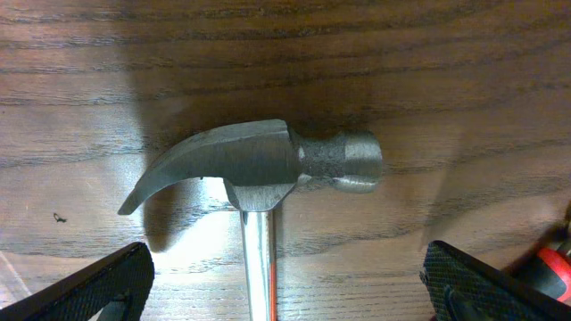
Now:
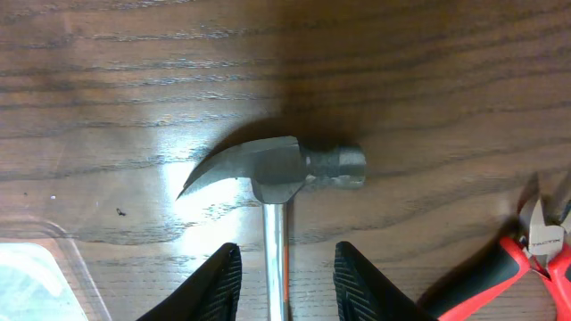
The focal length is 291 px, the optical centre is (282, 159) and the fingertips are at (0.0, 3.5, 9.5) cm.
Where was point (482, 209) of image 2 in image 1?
[521, 214]
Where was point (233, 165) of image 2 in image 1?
[197, 160]
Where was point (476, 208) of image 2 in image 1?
[514, 213]
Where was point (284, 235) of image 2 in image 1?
[269, 247]
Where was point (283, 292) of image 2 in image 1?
[269, 313]
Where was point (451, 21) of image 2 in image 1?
out of view
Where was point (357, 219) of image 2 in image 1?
[363, 227]
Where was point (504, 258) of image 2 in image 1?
[546, 273]
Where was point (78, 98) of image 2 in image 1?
out of view
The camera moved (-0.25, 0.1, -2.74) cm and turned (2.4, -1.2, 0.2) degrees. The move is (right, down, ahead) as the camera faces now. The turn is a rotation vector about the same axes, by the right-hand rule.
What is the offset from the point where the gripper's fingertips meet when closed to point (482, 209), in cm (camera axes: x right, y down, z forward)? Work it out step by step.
Match in image 1: (521, 214)
Lens distortion: small
Corrected for the turn = (521, 214) rotated by (-2.4, 1.2, -0.2) degrees = (534, 227)
Parallax in x = 534 - 482 = 52 px
Pixels from centre = 534 - 282 = 252 px
Depth = (focal length * move right - pixels from centre * move ahead) / parallax = (291 * (-0.25) - 252 * (-2.74)) / 52 = (-72.75 - (-690.48)) / 52 = 617.73 / 52 = 11.9 cm
Right of the camera = (x - centre x) * depth / focal length = (482 - 282) * 11.9 / 291 = 8.2 cm
Down from the camera = (y - centre y) * depth / focal length = (209 - 159) * 11.9 / 291 = 2.0 cm
Offset = (right, down, depth) - fingertips = (8.2, 2.0, 11.9) - (0.0, 3.5, 9.5) = (8.2, -1.5, 2.4) cm
Between the fingers? no
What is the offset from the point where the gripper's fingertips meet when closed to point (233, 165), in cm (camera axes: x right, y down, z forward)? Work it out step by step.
Match in image 1: (197, 160)
Lens distortion: small
Corrected for the turn = (197, 160) rotated by (-2.4, 1.2, -0.2) degrees = (204, 172)
Parallax in x = 204 - 233 = -29 px
Pixels from centre = 204 - 282 = -78 px
Depth = (focal length * move right - pixels from centre * move ahead) / parallax = (291 * (-0.25) - (-78) * (-2.74)) / (-29) = (-72.75 - 213.72) / (-29) = -286.47 / (-29) = 9.9 cm
Right of the camera = (x - centre x) * depth / focal length = (233 - 282) * 9.9 / 291 = -1.7 cm
Down from the camera = (y - centre y) * depth / focal length = (165 - 159) * 9.9 / 291 = 0.2 cm
Offset = (right, down, depth) - fingertips = (-1.7, 0.2, 9.9) - (0.0, 3.5, 9.5) = (-1.7, -3.3, 0.4) cm
Between the fingers? no
